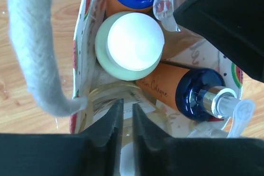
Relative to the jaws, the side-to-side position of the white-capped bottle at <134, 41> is 0.5 centimetres to the right.
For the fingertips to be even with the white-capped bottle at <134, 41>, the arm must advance 4.1 centimetres.
